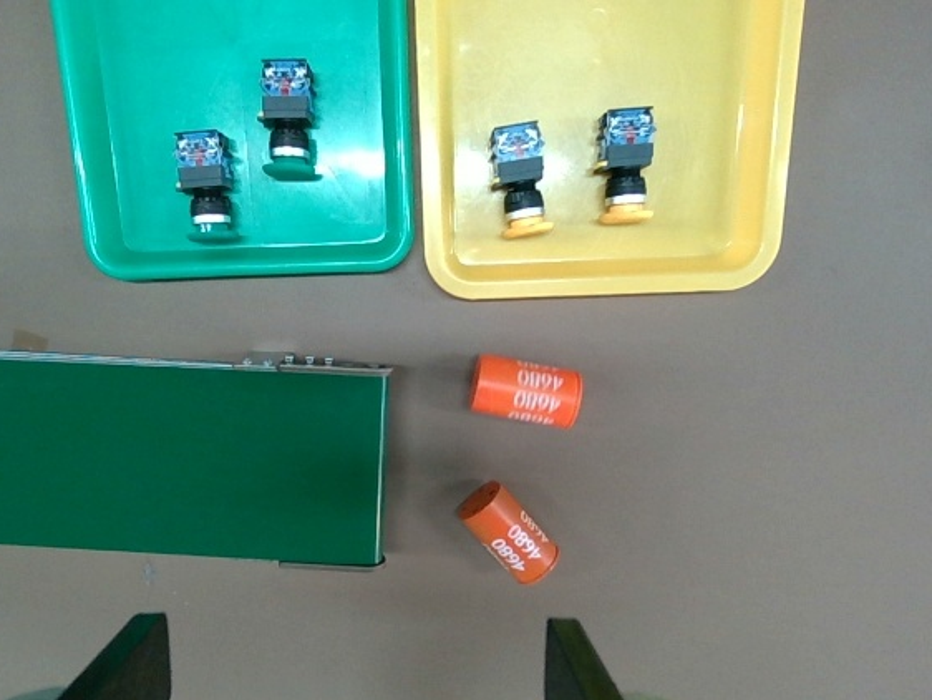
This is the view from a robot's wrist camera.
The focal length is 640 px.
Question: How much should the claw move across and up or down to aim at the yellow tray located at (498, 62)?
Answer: Right 3.2 inches and up 10.7 inches.

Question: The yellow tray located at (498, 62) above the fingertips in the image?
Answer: Yes.

